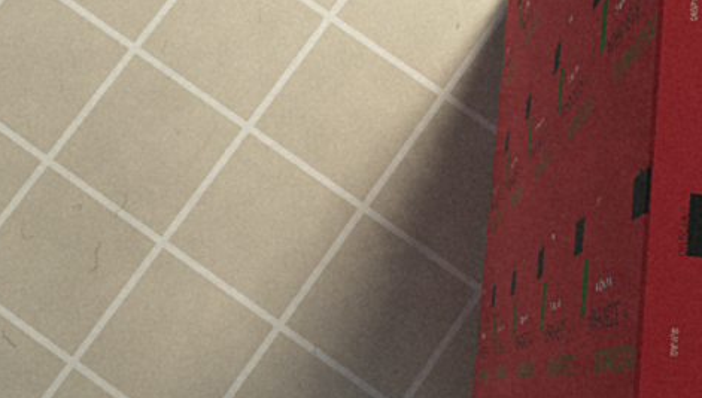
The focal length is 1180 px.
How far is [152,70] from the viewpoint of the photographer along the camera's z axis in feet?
1.649

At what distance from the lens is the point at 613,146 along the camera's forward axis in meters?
0.233

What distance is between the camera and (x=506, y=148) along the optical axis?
447 mm

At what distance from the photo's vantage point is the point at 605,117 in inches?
9.63

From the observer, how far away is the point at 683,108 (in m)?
0.201

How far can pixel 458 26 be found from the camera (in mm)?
505

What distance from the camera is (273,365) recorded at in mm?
483

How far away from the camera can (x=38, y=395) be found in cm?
48.2
